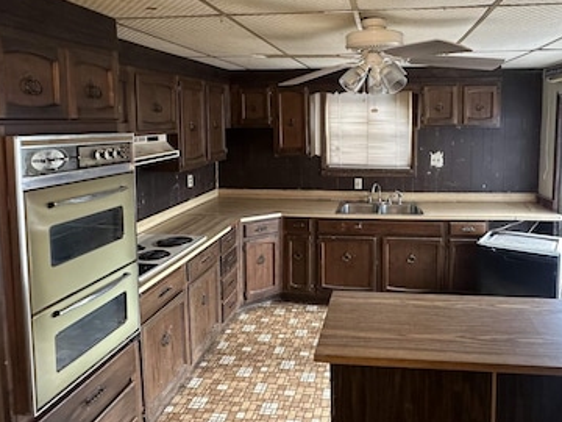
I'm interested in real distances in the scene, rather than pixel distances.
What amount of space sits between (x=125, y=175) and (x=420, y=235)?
2571 mm

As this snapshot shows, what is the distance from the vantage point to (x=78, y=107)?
6.24ft

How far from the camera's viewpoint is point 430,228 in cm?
374

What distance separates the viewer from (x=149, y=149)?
2.86 metres

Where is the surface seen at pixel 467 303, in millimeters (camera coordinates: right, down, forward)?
(841, 410, 1907)

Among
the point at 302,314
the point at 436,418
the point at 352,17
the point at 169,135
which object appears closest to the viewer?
the point at 436,418

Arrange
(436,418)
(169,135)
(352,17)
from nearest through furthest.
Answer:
(436,418), (352,17), (169,135)

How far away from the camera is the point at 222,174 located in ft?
15.6

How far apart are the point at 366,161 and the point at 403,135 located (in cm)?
47

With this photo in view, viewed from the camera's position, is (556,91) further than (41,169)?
Yes

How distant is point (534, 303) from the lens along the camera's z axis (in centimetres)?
187

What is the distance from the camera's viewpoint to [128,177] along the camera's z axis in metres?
2.20

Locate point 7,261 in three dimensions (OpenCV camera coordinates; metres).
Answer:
(-0.92, 0.16, 1.68)

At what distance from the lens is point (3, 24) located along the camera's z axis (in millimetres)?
1544

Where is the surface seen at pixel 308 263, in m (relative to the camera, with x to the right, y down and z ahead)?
(0.28, 0.46, 4.11)

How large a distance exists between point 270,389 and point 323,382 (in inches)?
13.6

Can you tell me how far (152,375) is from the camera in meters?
2.68

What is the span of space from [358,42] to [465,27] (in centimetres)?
61

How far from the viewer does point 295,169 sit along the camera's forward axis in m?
4.55

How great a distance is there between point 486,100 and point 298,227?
6.97ft

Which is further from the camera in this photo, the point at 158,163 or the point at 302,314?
the point at 302,314

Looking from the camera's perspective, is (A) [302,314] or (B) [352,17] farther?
(A) [302,314]

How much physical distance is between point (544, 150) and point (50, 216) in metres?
3.94
